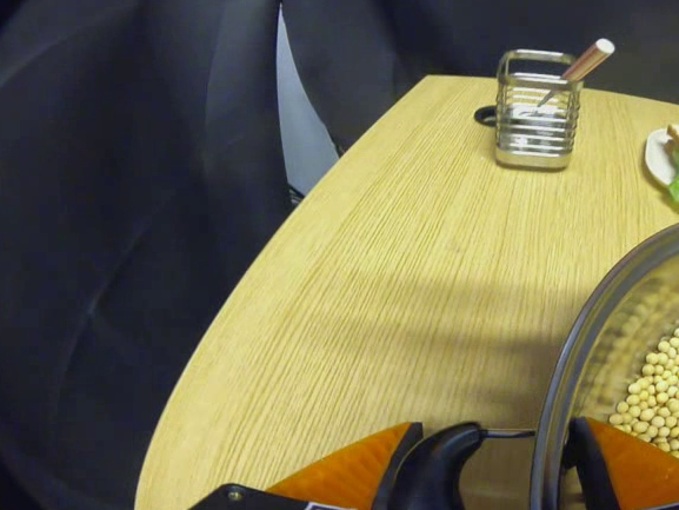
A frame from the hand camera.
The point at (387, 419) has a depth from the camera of 17 centimeters.
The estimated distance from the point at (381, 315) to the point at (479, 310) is 6 centimeters.
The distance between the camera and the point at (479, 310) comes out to 20 centimeters.
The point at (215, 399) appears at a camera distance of 20 centimeters.
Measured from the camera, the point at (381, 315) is 22 centimeters away.
